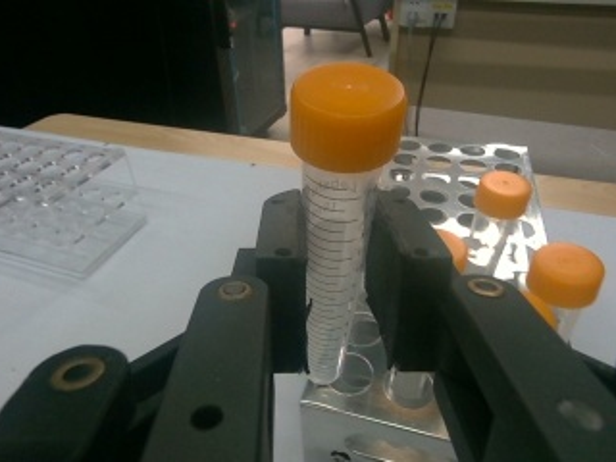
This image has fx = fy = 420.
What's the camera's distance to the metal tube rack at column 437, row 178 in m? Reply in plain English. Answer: It's roughly 0.29 metres from the lens.
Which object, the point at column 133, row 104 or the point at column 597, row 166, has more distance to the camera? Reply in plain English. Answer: It would be the point at column 597, row 166.
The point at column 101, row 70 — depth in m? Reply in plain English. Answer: Its depth is about 1.25 metres.
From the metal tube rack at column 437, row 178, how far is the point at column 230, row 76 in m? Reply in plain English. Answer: Looks like 1.44 metres.
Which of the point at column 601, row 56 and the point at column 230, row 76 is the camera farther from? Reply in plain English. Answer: The point at column 230, row 76 is deeper.
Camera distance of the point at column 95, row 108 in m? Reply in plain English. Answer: It's about 1.28 metres away.
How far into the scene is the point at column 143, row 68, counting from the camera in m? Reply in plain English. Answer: 1.38 metres.
